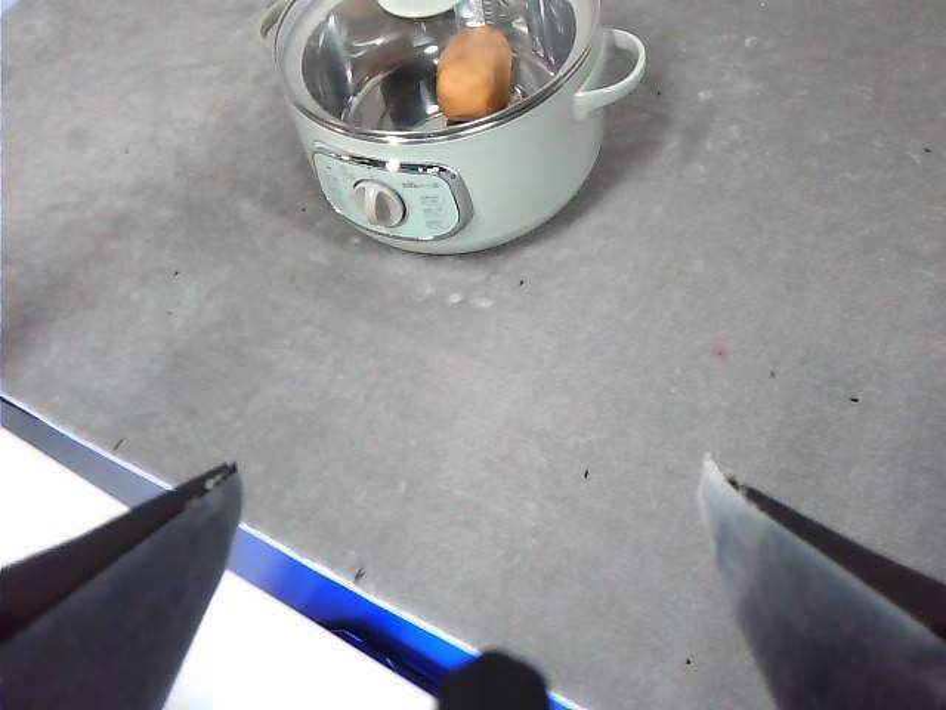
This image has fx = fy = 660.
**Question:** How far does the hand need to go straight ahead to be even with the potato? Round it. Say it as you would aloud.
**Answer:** Forty-four centimetres.

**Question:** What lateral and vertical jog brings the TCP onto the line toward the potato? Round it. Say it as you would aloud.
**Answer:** Left by one centimetre, up by nine centimetres.

